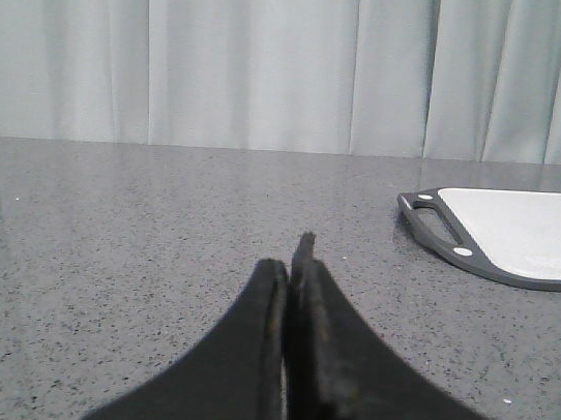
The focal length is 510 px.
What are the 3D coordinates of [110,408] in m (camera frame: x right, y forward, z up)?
(-0.020, 0.062, -0.023)

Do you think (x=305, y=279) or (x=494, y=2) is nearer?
(x=305, y=279)

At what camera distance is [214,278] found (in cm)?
38.5

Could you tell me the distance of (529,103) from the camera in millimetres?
749

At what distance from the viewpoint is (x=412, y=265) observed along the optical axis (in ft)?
1.364

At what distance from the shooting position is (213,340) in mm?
84

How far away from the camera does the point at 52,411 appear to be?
25.4 centimetres

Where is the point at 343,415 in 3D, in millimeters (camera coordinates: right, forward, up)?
(8, 64, -25)

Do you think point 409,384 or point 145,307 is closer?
point 409,384

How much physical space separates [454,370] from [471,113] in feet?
1.828

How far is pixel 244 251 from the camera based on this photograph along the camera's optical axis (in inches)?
16.99

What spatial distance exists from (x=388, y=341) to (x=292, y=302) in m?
0.213

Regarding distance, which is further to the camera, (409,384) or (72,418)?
(72,418)

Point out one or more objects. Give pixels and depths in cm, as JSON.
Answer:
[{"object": "board", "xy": [543, 235], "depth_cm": 47.4}]

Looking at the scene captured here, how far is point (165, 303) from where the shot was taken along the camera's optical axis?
35.0 cm

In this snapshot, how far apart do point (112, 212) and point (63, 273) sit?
13.4 cm

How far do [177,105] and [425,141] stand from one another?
1.268 feet

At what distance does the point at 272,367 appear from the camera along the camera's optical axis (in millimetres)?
84
